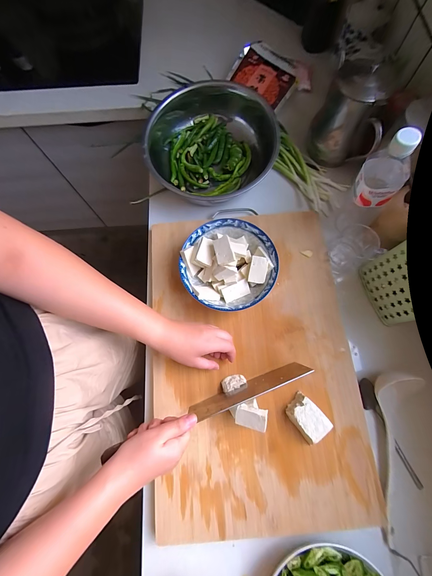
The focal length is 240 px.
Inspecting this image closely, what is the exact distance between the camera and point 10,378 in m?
0.25

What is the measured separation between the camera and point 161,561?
1.270 feet

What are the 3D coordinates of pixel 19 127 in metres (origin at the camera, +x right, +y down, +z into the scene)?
(-0.552, -0.451, 0.682)

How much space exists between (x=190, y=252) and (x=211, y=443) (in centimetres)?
33.7

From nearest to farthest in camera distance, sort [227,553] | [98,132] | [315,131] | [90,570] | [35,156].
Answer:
[227,553], [315,131], [98,132], [35,156], [90,570]

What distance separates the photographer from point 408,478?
1.329 feet

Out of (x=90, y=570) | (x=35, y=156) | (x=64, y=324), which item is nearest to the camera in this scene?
(x=64, y=324)

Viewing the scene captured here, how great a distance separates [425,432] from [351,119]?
58.4cm

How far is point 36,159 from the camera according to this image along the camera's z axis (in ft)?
2.65

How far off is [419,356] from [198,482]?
439 mm

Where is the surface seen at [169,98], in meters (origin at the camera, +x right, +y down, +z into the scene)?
(-0.097, -0.399, 0.510)

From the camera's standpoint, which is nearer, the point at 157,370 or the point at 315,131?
the point at 157,370

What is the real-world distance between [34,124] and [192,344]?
778mm

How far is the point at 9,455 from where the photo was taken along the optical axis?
0.24 metres

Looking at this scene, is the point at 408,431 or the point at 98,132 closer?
the point at 408,431

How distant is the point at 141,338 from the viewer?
365mm

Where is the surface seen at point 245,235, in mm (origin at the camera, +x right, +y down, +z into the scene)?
(58, -103, 477)

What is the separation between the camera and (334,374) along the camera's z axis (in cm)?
43.4

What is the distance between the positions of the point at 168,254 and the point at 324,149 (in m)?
0.42

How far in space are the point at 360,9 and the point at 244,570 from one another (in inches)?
42.96

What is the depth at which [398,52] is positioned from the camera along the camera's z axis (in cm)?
53.6

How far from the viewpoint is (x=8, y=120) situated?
66.9cm
